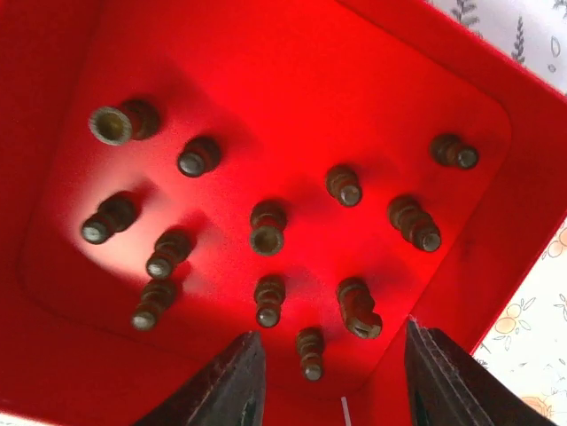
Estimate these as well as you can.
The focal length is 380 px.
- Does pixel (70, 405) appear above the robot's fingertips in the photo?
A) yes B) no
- B
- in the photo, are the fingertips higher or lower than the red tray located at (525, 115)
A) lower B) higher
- A
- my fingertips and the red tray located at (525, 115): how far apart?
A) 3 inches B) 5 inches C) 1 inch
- B
